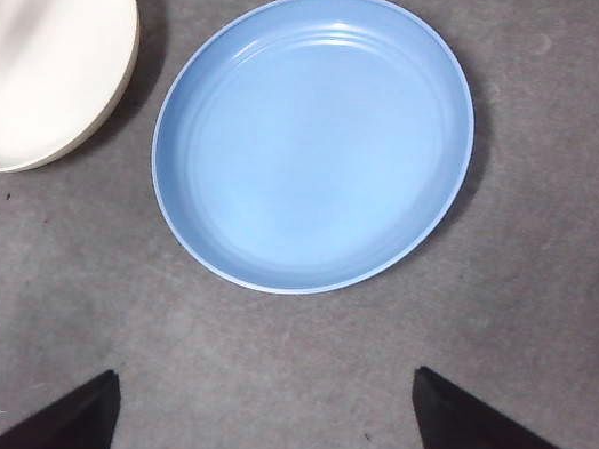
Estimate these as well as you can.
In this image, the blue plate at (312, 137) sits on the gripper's right.
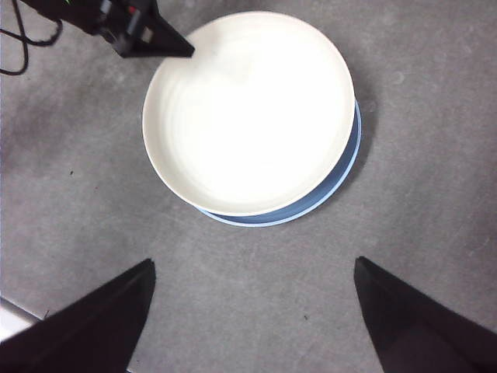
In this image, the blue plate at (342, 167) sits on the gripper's right.
